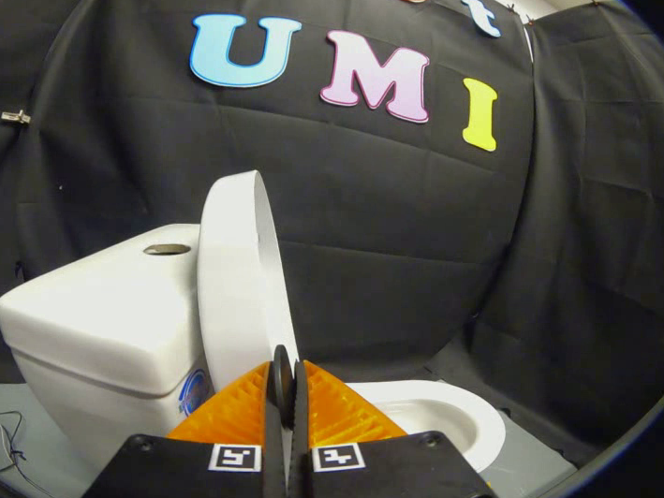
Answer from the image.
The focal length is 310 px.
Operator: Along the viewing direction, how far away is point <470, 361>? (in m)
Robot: I'd say 1.170 metres.
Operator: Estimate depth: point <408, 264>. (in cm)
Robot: It's 96.6 centimetres away.
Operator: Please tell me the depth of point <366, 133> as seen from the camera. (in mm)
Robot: Approximately 819 millimetres.
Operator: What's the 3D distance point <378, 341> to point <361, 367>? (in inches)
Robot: roughly 6.2 inches
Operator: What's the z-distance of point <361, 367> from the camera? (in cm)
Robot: 109.4 centimetres.
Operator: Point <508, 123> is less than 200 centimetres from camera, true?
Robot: yep
